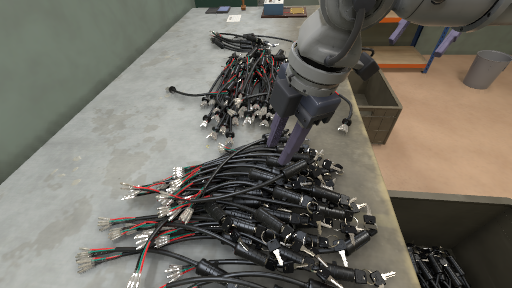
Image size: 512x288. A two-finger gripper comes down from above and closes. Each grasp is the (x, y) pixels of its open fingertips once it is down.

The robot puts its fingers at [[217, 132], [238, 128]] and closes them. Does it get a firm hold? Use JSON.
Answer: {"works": false, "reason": "misses"}

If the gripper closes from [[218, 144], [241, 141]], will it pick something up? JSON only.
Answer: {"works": true}

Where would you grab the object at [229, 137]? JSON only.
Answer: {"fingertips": [[225, 150], [236, 132]]}

